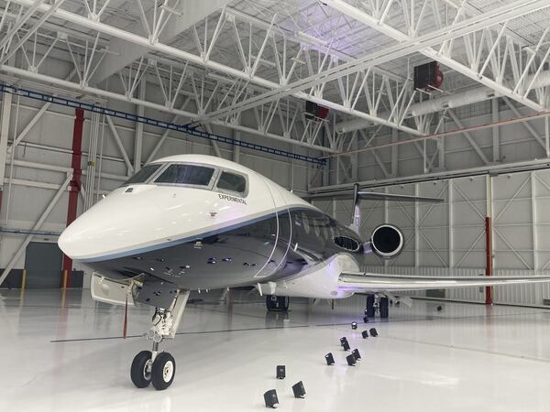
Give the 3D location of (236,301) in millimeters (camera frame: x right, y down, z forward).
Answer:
(-1486, 3743, 18156)

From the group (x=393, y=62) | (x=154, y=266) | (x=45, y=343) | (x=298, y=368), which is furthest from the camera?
(x=393, y=62)

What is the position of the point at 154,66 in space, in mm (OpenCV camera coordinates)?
(-5286, -6130, 20375)

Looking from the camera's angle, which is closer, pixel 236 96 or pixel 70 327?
pixel 70 327

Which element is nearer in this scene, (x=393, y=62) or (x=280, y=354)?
(x=280, y=354)

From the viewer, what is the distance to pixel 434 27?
655 inches

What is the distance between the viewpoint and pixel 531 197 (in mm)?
20625

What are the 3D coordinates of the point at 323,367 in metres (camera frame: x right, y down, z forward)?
(0.70, 2.34, 6.73)

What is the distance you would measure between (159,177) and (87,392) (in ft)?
9.01

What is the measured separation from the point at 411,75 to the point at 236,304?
1241cm

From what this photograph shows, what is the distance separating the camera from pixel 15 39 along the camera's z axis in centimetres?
1894

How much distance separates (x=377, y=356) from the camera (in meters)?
7.70

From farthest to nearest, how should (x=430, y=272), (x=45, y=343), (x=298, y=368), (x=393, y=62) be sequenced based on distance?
1. (x=430, y=272)
2. (x=393, y=62)
3. (x=45, y=343)
4. (x=298, y=368)

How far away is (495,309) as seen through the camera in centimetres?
1891

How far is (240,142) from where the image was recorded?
25.9m

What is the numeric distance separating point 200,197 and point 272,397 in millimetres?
2653

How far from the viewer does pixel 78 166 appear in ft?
71.1

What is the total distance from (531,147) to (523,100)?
20.1ft

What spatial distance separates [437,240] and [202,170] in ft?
65.1

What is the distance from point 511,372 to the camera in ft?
22.3

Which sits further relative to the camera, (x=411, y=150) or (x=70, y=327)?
(x=411, y=150)

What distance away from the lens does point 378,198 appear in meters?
16.4

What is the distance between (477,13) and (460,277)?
8.60 metres
